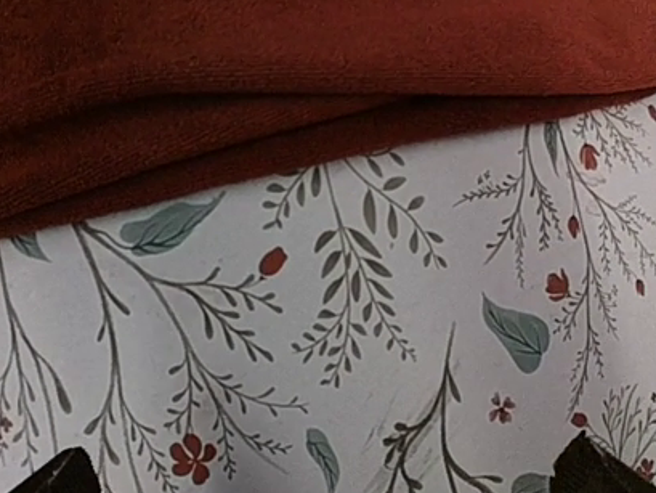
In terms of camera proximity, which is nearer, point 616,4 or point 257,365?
point 257,365

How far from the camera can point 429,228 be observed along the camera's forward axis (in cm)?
17.5

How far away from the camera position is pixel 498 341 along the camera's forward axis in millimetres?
178

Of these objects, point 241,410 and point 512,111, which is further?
point 512,111

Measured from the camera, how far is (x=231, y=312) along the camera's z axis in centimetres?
15.4

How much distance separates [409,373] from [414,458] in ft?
0.092

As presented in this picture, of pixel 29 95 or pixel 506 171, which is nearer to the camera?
pixel 29 95

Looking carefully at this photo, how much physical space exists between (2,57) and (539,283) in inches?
7.51

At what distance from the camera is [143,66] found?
129 mm

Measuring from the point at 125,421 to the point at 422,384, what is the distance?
0.090 meters

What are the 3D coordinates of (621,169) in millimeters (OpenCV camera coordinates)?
(124, -30, 206)

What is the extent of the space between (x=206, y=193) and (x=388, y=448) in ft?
0.314

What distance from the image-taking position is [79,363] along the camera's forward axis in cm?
14.0

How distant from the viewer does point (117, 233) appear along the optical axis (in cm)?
14.7

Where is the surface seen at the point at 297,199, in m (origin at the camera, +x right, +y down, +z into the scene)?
(-0.009, -0.014, 0.164)

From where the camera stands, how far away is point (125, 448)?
0.141m

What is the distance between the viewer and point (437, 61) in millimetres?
156

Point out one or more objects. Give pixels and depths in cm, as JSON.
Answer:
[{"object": "towel", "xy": [239, 13], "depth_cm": 15.3}]
